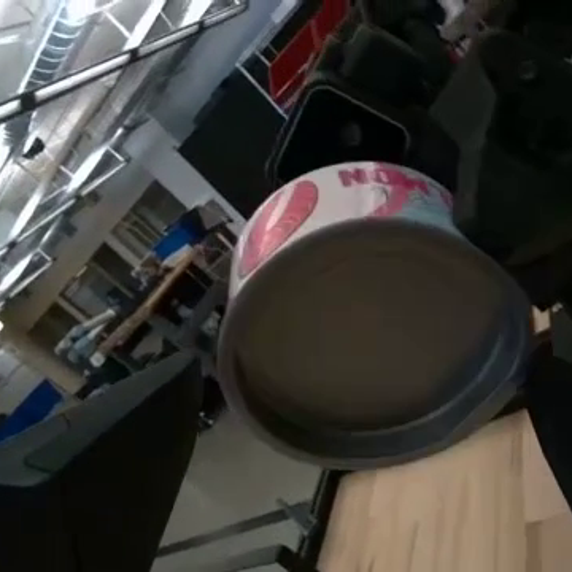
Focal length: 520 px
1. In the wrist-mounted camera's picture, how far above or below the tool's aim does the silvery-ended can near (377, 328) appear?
up: 1.3 centimetres
